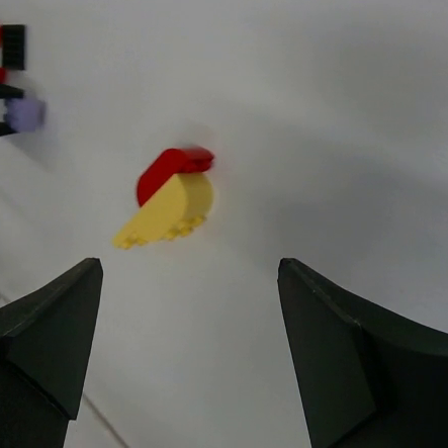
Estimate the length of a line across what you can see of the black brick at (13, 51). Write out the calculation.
Physical span: about 4.6 cm
Opposite edges: (13, 25), (13, 69)
Span in pixels = 69 - 25 = 44 px
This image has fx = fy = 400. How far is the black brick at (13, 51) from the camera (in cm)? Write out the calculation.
Distance from the camera = focal length * physical span / span in pixels = 400 * 4.6 / 44 = 41.8 cm
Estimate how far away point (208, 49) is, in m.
0.284
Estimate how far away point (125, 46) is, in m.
0.336
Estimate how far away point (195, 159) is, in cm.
27.9
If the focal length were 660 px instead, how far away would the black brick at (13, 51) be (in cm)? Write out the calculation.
Distance from the camera = focal length * physical span / span in pixels = 660 * 4.6 / 44 = 69.0 cm
